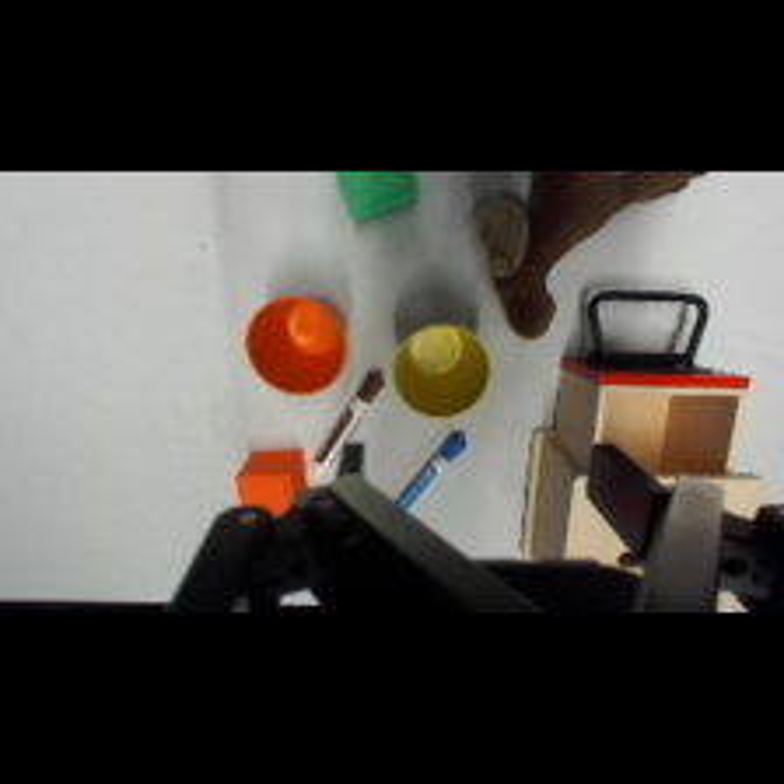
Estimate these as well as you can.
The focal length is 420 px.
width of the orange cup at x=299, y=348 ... 90 mm
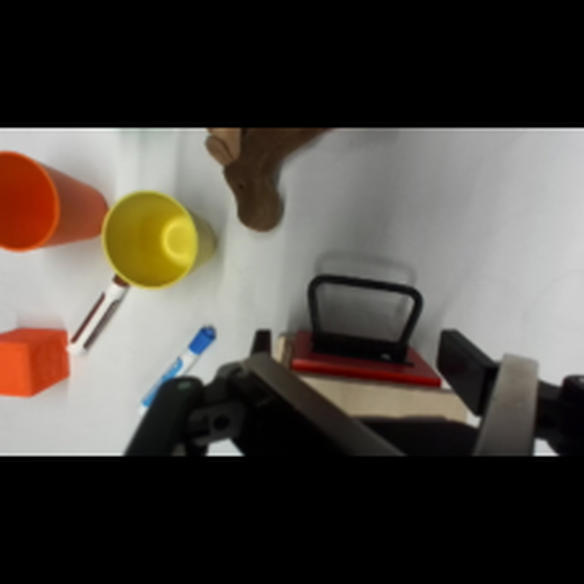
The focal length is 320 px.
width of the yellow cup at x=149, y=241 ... 94 mm
